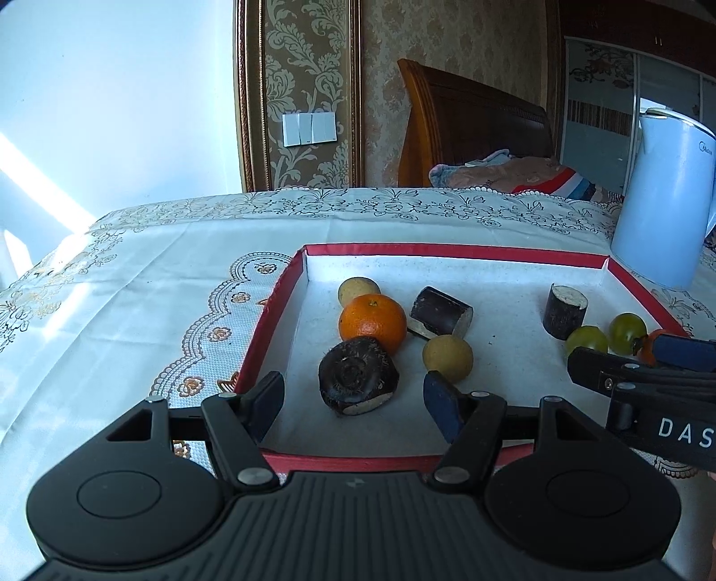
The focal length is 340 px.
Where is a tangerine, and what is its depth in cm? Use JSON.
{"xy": [369, 315], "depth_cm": 19.8}
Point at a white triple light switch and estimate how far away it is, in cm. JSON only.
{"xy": [302, 128], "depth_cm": 80.7}
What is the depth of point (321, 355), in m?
0.214
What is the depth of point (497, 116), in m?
1.402
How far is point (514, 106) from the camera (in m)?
1.554
